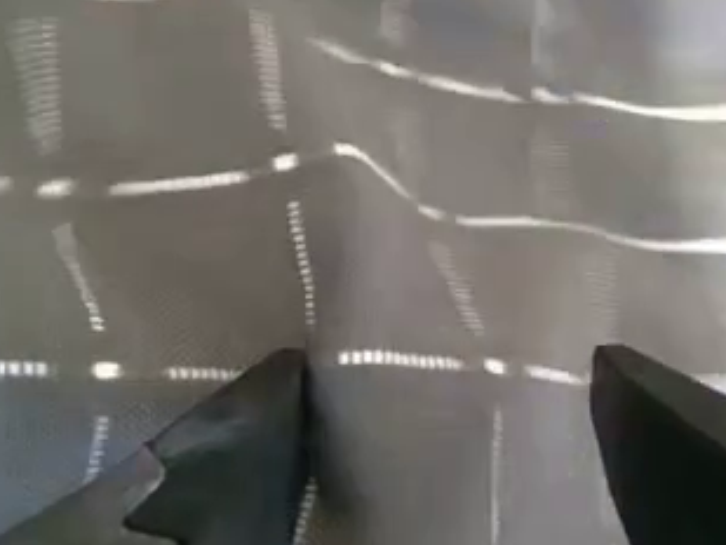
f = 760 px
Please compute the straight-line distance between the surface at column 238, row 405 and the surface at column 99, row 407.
3.3 cm
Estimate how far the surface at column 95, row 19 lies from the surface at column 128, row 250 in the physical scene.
3.6 cm
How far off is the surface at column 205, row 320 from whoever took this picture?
11.3 cm
